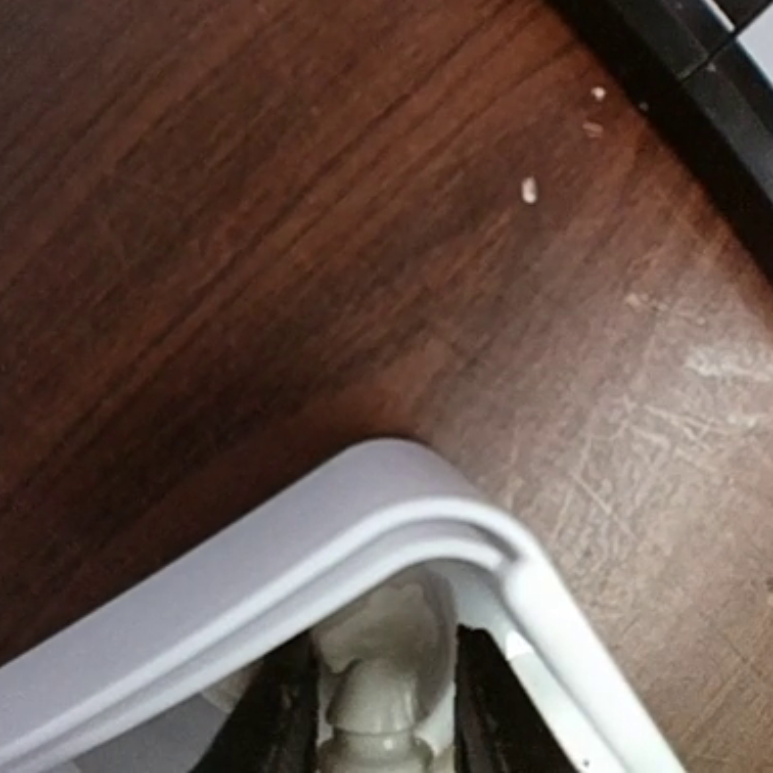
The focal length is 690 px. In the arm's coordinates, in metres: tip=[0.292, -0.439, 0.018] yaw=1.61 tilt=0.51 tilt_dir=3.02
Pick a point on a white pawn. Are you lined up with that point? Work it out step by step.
White pawn: at (373, 706)
Where the gripper would land: (387, 659)
Error right in the picture: about -0.003 m
Error up in the picture: about -0.001 m
Picture right, in the arm's axes = (cos(yaw), sin(yaw)) = (cos(1.61), sin(1.61)) = (-0.039, 0.999)
Picture up, in the arm's axes = (-sin(yaw), cos(yaw)) = (-0.999, -0.039)
Move = error right * picture right + error up * picture up = -0.003 * (-0.039, 0.999) + (-0.001) * (-0.999, -0.039) = (0.001, -0.003) m
Goal = tip + move = (0.292, -0.439) + (0.001, -0.003) = (0.293, -0.442) m
Distance to move = sqrt(0.001^2 + (-0.003)^2) = 0.003 m
Lined up (within 0.02 m)? 0.003 < 0.02, so yes
